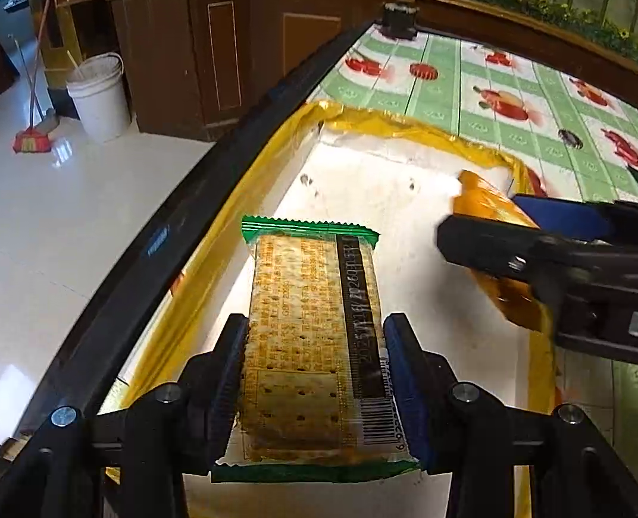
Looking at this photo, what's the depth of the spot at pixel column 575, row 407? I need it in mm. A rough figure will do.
67mm
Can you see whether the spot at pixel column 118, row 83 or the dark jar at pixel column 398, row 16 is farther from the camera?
the spot at pixel column 118, row 83
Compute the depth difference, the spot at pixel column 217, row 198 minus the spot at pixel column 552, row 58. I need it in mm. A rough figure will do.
-711mm
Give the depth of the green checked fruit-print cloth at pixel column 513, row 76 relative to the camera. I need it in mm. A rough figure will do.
473mm
